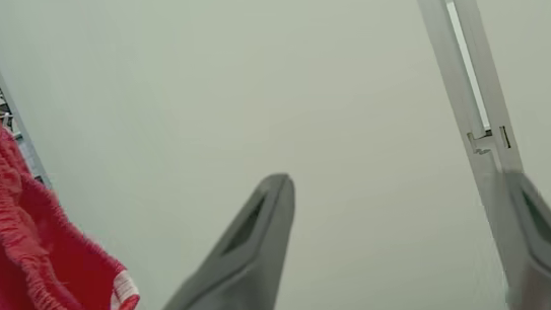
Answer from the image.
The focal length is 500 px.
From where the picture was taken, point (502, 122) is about 0.697 meters away.
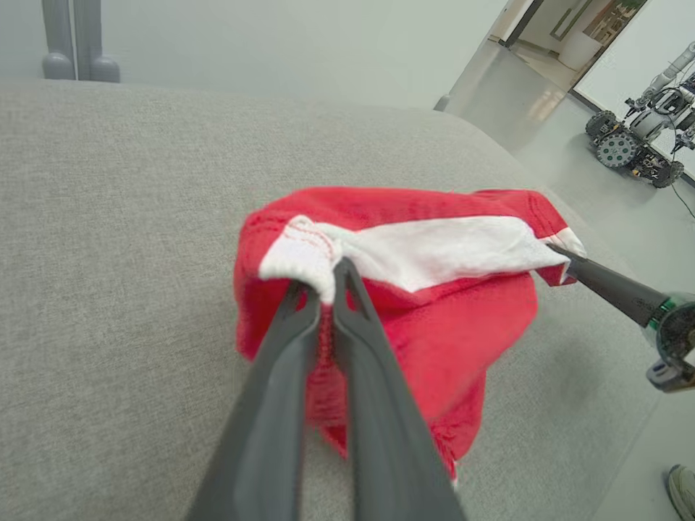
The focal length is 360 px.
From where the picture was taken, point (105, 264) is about 0.184 meters away.
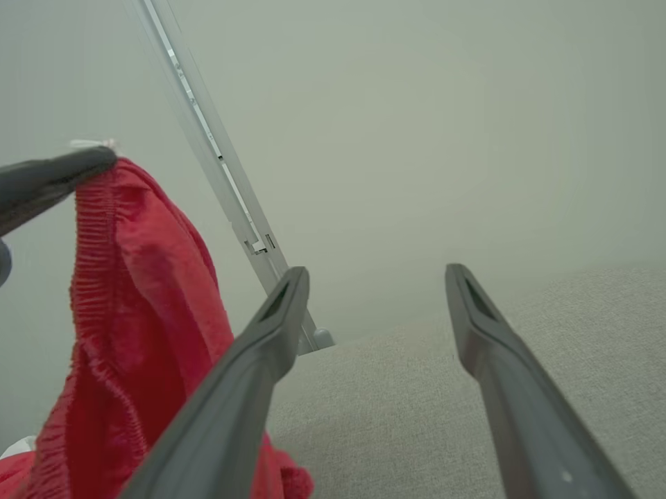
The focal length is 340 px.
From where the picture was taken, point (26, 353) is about 0.919 meters away.
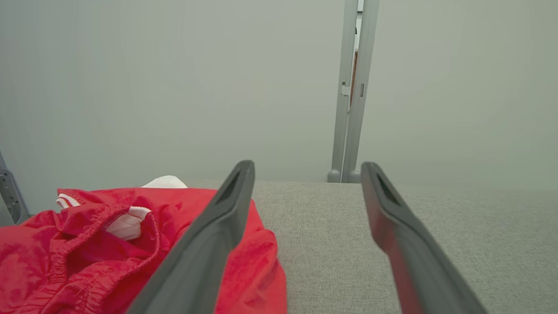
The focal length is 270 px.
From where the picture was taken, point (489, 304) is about 0.239 meters away.
